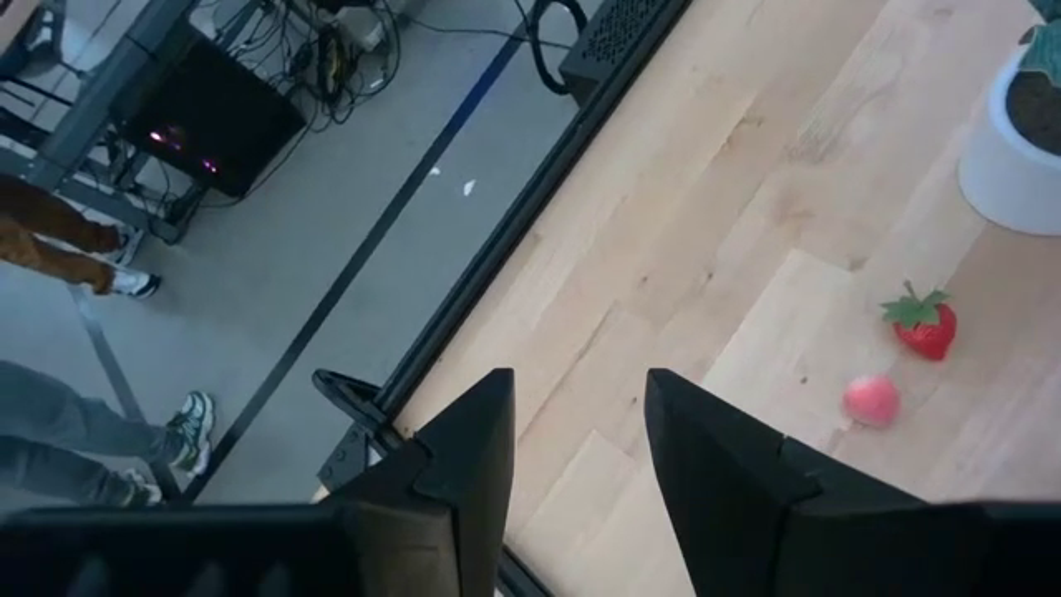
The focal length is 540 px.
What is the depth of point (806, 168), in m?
0.412
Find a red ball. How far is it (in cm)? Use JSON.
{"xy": [871, 397], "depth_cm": 32.2}
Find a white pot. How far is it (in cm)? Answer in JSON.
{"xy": [1007, 171], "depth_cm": 30.9}
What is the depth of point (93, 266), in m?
2.226
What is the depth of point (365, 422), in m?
0.470
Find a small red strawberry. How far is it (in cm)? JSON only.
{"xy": [922, 320], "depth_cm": 32.1}
